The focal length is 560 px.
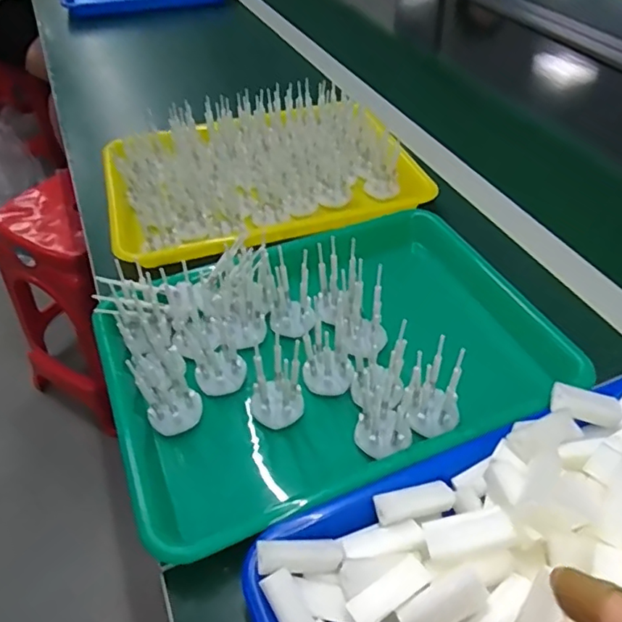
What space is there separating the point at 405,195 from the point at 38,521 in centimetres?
100.3

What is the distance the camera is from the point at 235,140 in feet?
2.017

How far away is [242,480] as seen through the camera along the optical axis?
15.28 inches

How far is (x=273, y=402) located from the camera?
1.333 ft

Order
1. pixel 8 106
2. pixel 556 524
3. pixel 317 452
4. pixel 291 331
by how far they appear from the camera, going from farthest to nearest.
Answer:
1. pixel 8 106
2. pixel 291 331
3. pixel 317 452
4. pixel 556 524

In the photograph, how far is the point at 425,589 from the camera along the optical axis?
291mm

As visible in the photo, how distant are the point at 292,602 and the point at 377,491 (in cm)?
8.2

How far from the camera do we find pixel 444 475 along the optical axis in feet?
1.161

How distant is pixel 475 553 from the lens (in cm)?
29.4

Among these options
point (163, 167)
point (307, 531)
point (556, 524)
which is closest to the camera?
point (556, 524)

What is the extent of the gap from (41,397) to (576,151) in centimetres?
166.9

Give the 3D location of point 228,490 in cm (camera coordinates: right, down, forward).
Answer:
(-5.7, 12.4, 38.4)

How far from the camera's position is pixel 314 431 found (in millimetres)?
409

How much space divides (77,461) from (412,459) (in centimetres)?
102.4

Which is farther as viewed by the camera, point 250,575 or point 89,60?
point 89,60

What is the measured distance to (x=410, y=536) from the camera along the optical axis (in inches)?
12.53

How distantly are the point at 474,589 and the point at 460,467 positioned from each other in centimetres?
8.7

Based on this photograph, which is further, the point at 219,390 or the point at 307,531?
the point at 219,390

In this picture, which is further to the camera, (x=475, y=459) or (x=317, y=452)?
(x=317, y=452)

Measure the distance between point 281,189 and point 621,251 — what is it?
1060mm

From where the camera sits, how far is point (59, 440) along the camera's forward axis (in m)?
1.229

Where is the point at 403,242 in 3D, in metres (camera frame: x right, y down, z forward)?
(0.091, -0.067, 0.548)

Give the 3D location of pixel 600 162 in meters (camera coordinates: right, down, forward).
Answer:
(0.861, -0.443, 1.657)
